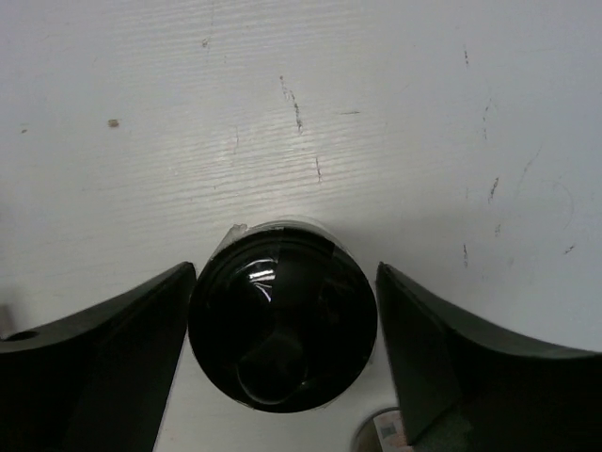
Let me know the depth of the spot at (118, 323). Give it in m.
About 0.088 m from the camera.
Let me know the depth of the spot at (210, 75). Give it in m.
About 0.219 m from the camera.
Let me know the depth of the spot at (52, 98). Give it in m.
About 0.220 m from the camera.
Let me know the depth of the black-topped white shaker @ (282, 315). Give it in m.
About 0.098 m from the camera.
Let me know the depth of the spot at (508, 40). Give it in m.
About 0.215 m from the camera.
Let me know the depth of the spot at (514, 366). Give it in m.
About 0.053 m from the camera.
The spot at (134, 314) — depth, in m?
Around 0.095 m.
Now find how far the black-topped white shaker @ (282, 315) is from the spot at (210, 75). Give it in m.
~0.174 m
